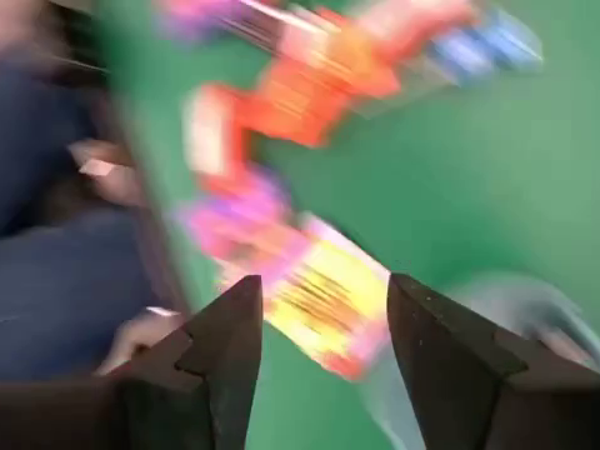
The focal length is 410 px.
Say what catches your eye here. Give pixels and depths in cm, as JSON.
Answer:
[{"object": "purple candy", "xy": [226, 221], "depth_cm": 25.4}]

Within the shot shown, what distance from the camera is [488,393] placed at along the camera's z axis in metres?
0.064

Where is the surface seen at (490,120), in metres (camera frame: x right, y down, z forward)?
(0.102, -0.056, 0.220)

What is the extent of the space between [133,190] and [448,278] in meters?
0.221

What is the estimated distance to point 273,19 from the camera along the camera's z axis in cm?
23.2

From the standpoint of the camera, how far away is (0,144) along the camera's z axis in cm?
52.9

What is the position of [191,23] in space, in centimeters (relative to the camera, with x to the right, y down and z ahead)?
(-7.0, -13.0, 25.8)

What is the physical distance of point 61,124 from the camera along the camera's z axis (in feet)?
1.945

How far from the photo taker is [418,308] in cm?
8.7

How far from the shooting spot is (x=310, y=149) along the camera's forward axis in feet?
0.822

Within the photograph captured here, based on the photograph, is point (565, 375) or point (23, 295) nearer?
point (565, 375)

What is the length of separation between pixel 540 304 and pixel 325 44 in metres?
0.186

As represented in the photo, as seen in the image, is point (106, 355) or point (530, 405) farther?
point (106, 355)

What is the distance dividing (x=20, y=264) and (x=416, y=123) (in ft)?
1.788

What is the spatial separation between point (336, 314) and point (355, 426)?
0.081 m

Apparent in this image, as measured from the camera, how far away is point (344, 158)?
24.5 cm

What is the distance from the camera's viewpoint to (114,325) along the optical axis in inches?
22.09

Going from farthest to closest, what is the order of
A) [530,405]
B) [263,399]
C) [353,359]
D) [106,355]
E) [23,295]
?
[106,355], [23,295], [263,399], [353,359], [530,405]
